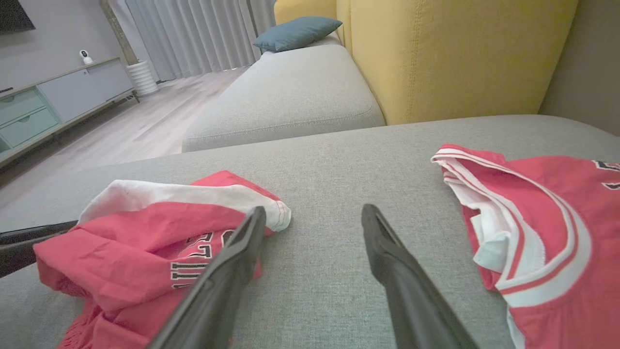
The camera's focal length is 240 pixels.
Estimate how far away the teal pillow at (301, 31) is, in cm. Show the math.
Real span ≈ 54.5 cm
Opposite edges: (258, 47), (336, 20)
Apparent span = √((336 - 258)² + (47 - 20)²) = 83 px
Depth = focal length · real span / apparent span = 240 · 54.5 / 83 = 157.6 cm
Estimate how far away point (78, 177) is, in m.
0.475
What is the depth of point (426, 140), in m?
0.341
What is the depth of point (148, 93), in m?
2.958
